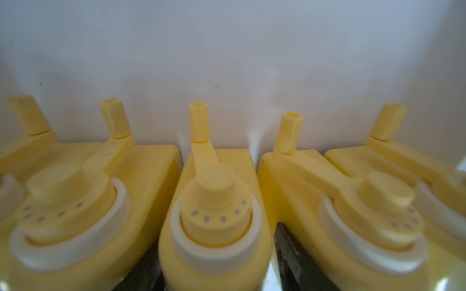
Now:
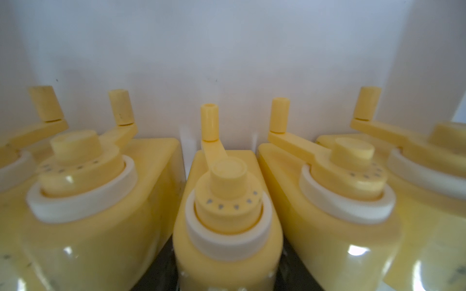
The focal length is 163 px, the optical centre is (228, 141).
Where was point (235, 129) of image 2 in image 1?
[237, 138]
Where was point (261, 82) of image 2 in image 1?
[268, 89]
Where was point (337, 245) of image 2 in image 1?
out of view
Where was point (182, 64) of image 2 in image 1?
[178, 68]
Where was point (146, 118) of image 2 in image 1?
[141, 125]
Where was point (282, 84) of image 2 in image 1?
[292, 92]
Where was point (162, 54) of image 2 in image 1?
[155, 56]
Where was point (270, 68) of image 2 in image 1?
[279, 74]
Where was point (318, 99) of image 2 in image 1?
[331, 108]
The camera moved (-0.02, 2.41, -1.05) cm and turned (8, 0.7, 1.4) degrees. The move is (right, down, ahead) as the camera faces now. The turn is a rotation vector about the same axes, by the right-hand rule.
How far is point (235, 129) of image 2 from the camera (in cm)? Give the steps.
Same point in image 1: (237, 138)
Lens distortion: small
Without the rotation = (237, 138) rotated by (-8, -0.7, -1.4) degrees = (235, 161)
Parallax in y = 161 - 129 = 32 px
Pixels from centre = 161 - 141 = 20 px
Depth = (focal length * move down - pixels from centre * move ahead) / parallax = (163 * 2.41 - 20 * (-1.05)) / 32 = (392.83 - (-21)) / 32 = 413.83 / 32 = 12.9 cm
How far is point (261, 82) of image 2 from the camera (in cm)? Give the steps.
Same point in image 1: (268, 89)
Lens distortion: small
Without the rotation = (268, 89) rotated by (-8, -0.7, -1.4) degrees = (264, 112)
Parallax in y = 112 - 82 = 30 px
Pixels from centre = 112 - 141 = -29 px
Depth = (focal length * move down - pixels from centre * move ahead) / parallax = (163 * 2.41 - (-29) * (-1.05)) / 30 = (392.83 - 30.45) / 30 = 362.38 / 30 = 12.1 cm
